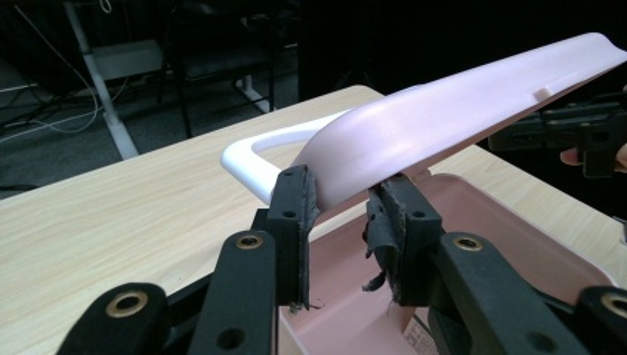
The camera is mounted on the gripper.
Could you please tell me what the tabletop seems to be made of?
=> It seems to be made of light-coloured wood or a wood-effect material.
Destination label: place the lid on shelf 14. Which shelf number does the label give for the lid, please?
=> Shelf 14.
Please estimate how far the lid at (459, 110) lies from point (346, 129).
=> 0.044 m
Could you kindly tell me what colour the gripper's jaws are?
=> Black.
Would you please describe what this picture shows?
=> A black gripper is holding a pale pink lid with a white handle above an open container on a table, with a dark floor and furniture legs in the background.
